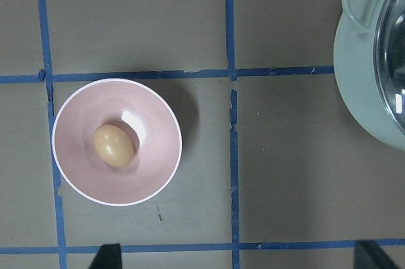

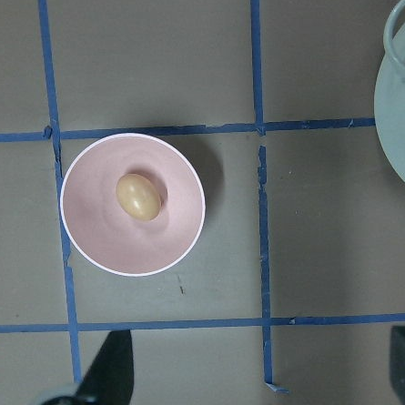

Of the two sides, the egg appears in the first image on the left.
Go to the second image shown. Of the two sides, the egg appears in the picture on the left.
